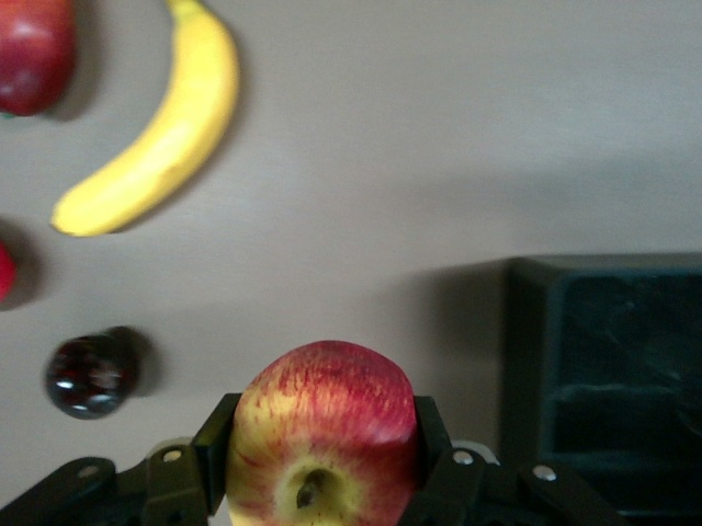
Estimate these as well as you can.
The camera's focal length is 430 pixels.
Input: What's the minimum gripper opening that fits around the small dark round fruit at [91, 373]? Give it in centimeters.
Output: roughly 6.0 cm
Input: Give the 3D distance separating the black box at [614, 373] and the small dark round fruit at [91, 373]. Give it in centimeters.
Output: Looks like 39.1 cm.
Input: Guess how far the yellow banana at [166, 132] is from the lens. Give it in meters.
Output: Depth: 0.273 m.
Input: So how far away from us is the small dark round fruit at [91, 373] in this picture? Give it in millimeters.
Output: I'd estimate 294 mm.
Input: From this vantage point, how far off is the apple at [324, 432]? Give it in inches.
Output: Maybe 4.9 in.
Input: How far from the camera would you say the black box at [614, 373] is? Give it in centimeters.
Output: I'd say 33.4 cm.
